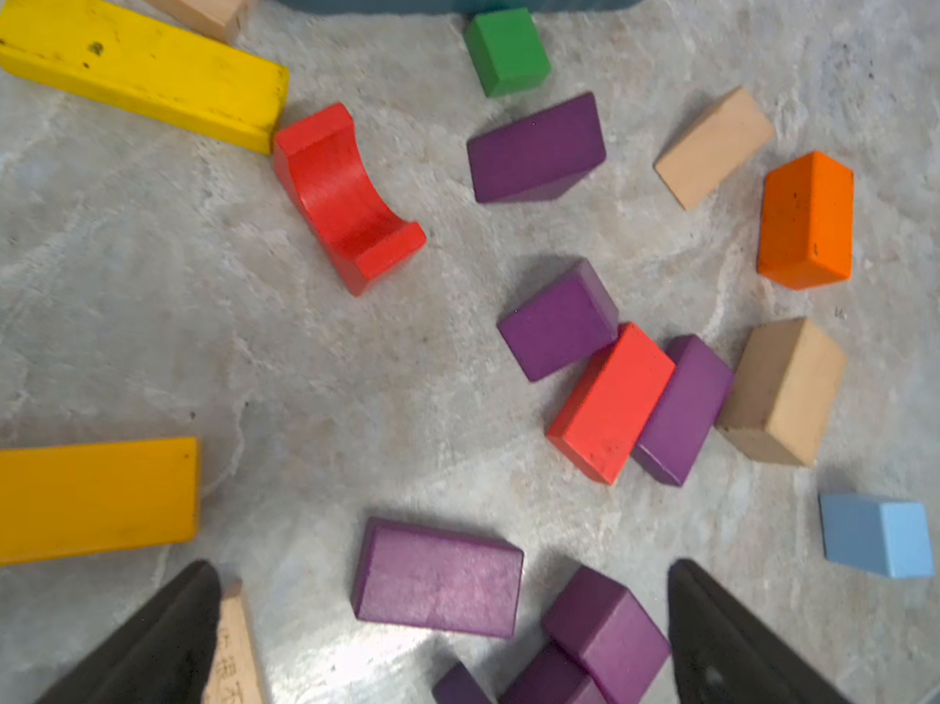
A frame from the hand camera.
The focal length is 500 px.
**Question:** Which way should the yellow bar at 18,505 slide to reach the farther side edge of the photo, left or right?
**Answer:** right

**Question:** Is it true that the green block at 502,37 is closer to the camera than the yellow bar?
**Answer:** no

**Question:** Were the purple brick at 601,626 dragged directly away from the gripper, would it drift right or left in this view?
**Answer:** right

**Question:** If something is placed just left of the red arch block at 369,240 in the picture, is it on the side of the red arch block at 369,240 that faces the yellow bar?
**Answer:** yes

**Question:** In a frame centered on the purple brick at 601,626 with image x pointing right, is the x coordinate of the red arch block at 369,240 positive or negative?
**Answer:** negative

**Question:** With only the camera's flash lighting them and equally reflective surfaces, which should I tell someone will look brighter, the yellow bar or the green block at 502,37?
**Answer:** the yellow bar

